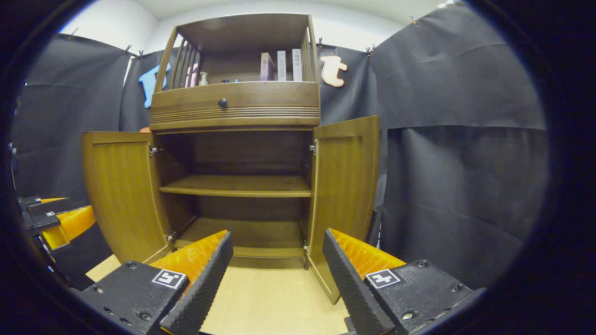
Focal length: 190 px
<question>Of the two, the surface at 322,209 and the surface at 405,100, which is closest to the camera? Format: JSON</question>
<answer>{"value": "surface at 322,209"}</answer>
<question>Quick one: depth of the surface at 271,284? In inches, please. Format: JSON</question>
<answer>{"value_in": 20.2}</answer>
<question>How much distance lies between the surface at 324,84 and the surface at 310,216, point to point? In inches, please. Format: JSON</question>
<answer>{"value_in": 37.1}</answer>
<question>Looking at this photo, is the surface at 303,269 or the surface at 324,84 farther from where the picture was taken? Format: JSON</question>
<answer>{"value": "surface at 324,84"}</answer>
<question>What depth does the camera see the surface at 143,127 at? In inches, please. Format: JSON</question>
<answer>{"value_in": 30.1}</answer>
<question>Camera-to-surface at 310,216 range? In inches, please. Format: JSON</question>
<answer>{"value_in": 22.2}</answer>
